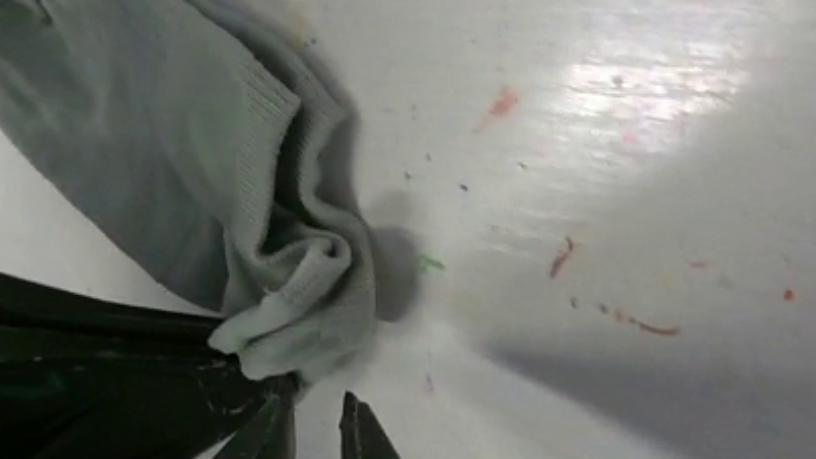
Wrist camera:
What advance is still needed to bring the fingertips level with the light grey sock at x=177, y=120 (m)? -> Roughly 0.065 m.
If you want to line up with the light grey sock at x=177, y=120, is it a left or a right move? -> Left.
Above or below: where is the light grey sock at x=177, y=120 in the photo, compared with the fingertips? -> Above.
